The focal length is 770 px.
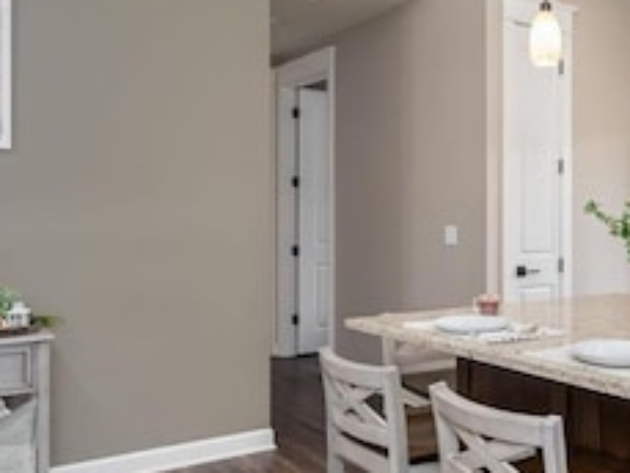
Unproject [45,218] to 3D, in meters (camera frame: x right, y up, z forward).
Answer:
(-1.15, 0.08, 3.86)

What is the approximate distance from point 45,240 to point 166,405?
3.17 feet

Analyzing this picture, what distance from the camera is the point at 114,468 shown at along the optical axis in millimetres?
3957

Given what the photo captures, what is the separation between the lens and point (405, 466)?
2.06 m

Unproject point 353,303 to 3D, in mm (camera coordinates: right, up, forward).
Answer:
(325, -495, 5750)

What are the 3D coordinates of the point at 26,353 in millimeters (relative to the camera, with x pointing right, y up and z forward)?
(-1093, -468, 3437)

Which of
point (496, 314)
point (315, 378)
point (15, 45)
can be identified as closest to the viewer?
point (496, 314)

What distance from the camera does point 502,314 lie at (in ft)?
8.84

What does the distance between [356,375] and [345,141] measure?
3963 mm

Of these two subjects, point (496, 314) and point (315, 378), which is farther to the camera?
point (315, 378)

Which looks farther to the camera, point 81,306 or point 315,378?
point 315,378

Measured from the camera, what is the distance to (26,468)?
3.45 metres

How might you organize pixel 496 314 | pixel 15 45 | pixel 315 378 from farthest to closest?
pixel 315 378, pixel 15 45, pixel 496 314

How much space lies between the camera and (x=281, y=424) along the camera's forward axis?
475 cm

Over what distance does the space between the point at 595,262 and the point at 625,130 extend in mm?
931

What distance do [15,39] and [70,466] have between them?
192 centimetres

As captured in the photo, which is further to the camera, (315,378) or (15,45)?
(315,378)

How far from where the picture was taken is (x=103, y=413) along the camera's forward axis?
3.96 m

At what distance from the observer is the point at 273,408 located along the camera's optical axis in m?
5.16

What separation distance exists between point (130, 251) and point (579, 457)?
8.49 ft

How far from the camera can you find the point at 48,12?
12.6ft

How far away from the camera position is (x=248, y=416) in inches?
167

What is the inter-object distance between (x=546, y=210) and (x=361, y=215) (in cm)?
154
